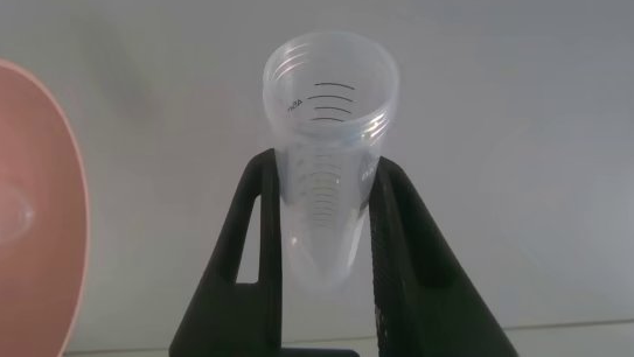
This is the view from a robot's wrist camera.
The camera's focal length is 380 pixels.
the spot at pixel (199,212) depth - 290 mm
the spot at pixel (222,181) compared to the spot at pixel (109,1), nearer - the spot at pixel (109,1)
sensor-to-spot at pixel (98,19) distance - 231 mm
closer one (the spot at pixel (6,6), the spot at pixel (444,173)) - the spot at pixel (6,6)
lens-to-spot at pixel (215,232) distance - 299 mm
